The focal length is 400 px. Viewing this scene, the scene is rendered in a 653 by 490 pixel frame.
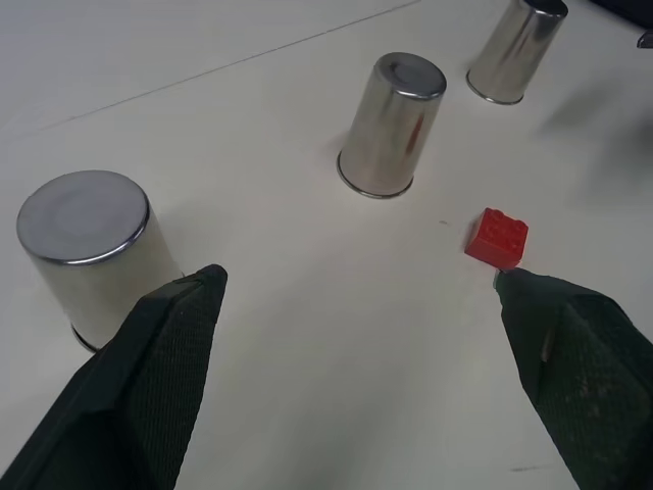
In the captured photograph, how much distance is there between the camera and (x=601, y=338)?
0.208ft

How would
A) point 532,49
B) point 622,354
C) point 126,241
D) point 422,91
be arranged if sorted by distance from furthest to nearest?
point 532,49 > point 422,91 > point 126,241 > point 622,354

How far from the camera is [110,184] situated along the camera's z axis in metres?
0.16

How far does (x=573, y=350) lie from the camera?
6.9 cm

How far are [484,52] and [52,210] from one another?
371 millimetres

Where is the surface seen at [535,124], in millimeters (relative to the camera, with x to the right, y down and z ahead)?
(194, -115, 372)

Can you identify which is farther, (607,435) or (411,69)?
(411,69)

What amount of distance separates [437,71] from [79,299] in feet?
0.75

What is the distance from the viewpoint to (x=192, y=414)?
7.9cm

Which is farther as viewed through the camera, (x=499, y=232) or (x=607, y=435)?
(x=499, y=232)

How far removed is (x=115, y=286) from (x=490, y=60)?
36.2 cm

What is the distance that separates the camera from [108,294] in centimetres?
16.1

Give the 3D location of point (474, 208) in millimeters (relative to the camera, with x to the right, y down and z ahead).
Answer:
(110, -28, 297)

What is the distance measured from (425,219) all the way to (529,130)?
165 millimetres

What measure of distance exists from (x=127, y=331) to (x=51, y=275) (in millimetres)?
108

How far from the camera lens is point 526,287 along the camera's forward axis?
0.278ft

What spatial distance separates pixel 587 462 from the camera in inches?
2.62

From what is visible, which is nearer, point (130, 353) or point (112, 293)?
point (130, 353)

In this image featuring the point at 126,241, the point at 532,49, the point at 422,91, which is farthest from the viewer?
the point at 532,49

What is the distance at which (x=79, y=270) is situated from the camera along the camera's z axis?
0.14 m

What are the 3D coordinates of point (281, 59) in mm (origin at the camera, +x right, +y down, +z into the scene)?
(-41, -169, 362)

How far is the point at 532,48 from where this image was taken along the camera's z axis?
1.131 ft
